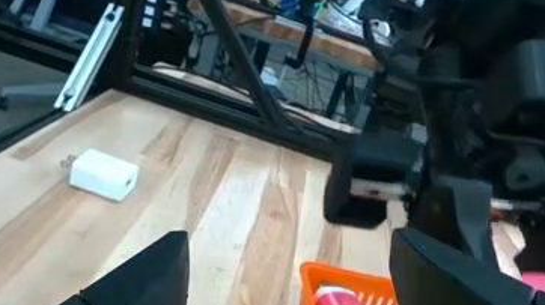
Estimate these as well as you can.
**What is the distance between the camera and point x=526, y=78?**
23.9 centimeters

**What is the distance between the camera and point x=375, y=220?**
29.3 centimeters

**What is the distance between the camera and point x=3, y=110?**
220.4 centimeters

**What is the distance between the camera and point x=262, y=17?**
158.6 centimeters

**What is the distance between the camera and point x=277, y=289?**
37.8 centimeters

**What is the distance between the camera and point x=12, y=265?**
31.2 centimeters

